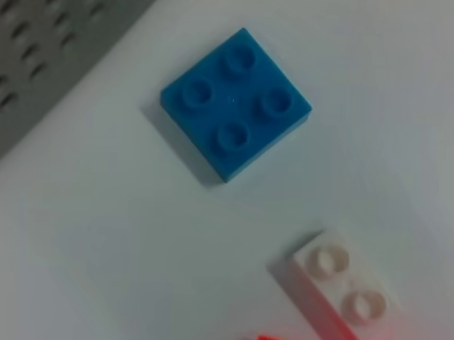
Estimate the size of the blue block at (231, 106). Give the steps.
True span ≈ 3.2 cm
Opposite edges: (190, 141), (278, 68)
Apparent span = √((278 − 190)² + (141 − 68)²) = 114 px
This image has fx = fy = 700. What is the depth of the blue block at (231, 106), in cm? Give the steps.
Depth = focal length × true span / apparent span = 700 × 3.2 / 114 = 19.6 cm
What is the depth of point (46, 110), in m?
0.191
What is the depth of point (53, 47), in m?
0.164
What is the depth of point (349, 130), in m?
0.208
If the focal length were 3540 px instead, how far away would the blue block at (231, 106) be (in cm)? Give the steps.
Depth = focal length × true span / apparent span = 3540 × 3.2 / 114 = 99.4 cm
